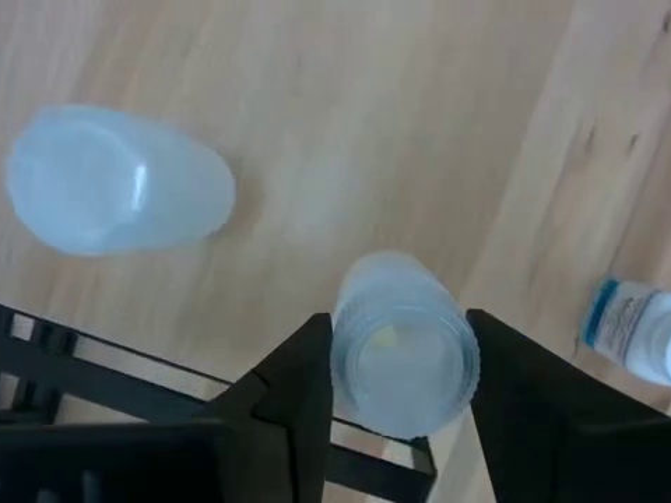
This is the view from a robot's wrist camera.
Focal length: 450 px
Of the spot at (448, 252) and the spot at (253, 383), which lies nearer to the camera?
Answer:
spot at (253, 383)
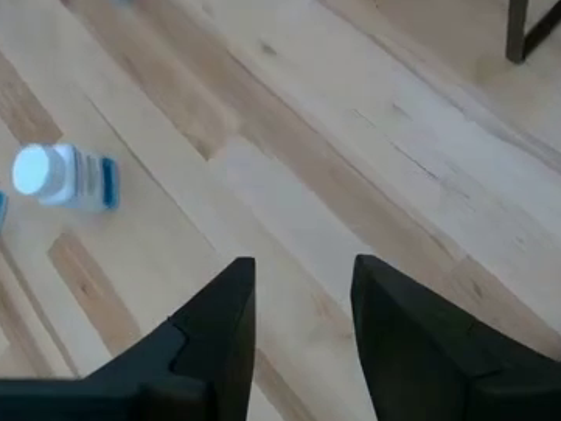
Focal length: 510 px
Of the spot at (317, 246) and the spot at (536, 347), which lies nearer to the camera?
Answer:
spot at (536, 347)
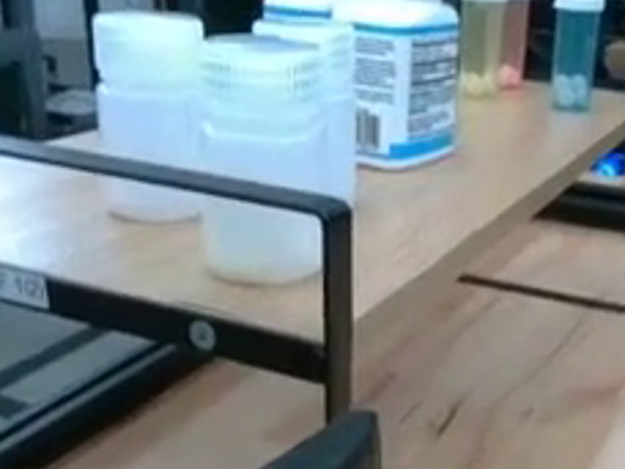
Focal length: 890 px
Of the spot at (56, 20) and the spot at (420, 396), which lies nearer to the camera?
Answer:
spot at (420, 396)
